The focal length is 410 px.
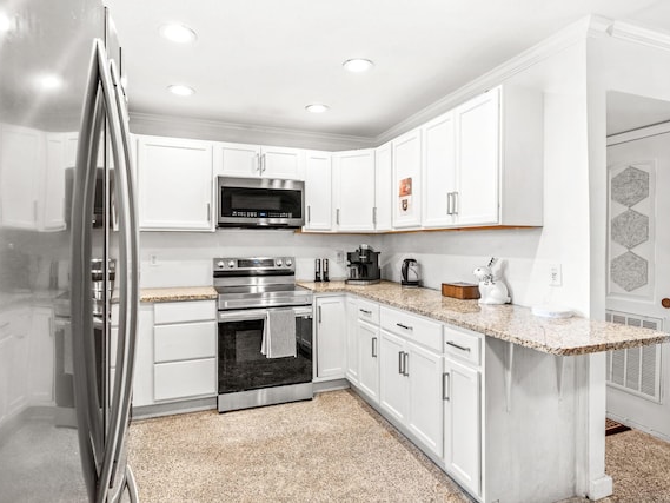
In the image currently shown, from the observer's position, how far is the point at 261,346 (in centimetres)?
322

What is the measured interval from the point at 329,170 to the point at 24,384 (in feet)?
11.5

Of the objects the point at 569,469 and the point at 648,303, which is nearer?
the point at 569,469

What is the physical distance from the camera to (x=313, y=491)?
2151 mm

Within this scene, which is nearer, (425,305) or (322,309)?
(425,305)

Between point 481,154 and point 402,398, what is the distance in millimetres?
1623

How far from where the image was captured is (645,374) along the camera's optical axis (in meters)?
2.75

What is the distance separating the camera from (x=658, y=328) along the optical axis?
8.70ft

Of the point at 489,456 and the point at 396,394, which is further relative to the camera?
the point at 396,394

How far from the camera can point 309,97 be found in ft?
10.6

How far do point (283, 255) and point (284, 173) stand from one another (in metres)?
0.82

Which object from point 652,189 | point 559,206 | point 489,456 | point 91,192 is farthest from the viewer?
point 652,189

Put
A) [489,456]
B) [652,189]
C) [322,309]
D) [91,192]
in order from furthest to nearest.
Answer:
[322,309], [652,189], [489,456], [91,192]

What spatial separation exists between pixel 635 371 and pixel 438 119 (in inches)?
88.7

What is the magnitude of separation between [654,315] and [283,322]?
262 centimetres

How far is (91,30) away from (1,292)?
55cm

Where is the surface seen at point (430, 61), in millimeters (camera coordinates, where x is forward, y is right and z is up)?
(2611, 616, 1223)

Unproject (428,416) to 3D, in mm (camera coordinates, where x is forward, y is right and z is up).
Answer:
(2351, 541, -957)

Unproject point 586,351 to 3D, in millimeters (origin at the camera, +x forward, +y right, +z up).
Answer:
(1563, 979, -389)

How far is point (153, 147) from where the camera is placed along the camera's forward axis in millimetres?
3355

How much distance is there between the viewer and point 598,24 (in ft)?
6.89

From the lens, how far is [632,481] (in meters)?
2.20

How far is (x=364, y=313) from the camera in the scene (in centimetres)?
323
